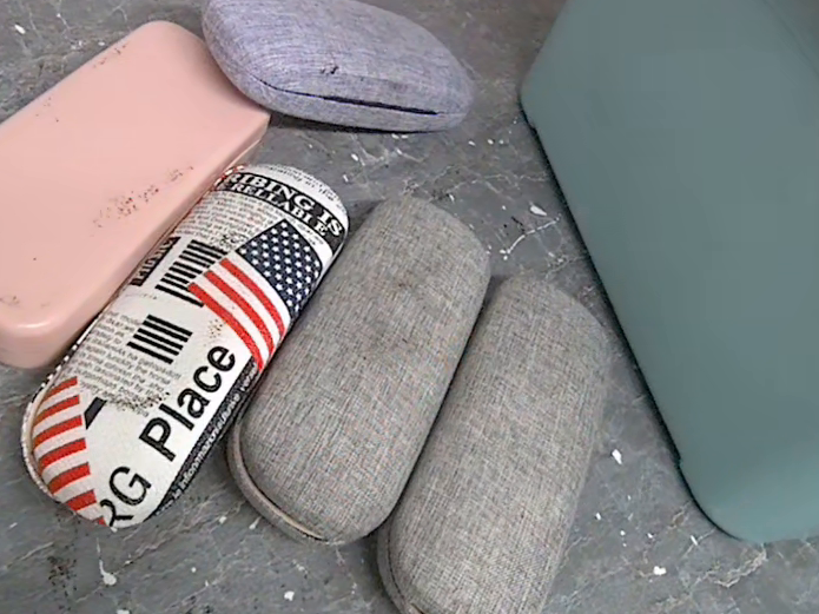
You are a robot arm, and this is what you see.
**Question:** Does the grey case located at [329, 436] have a width larger than 3 cm?
**Answer:** Yes.

**Question:** Which side of the image would the pink case located at [31, 224] move toward on its way to the grey case located at [329, 436], the left or the right?
**Answer:** Right.

**Question:** Relative to where the grey case located at [329, 436] is in the frame, is the pink case located at [31, 224] up or down?
**Answer:** Up.

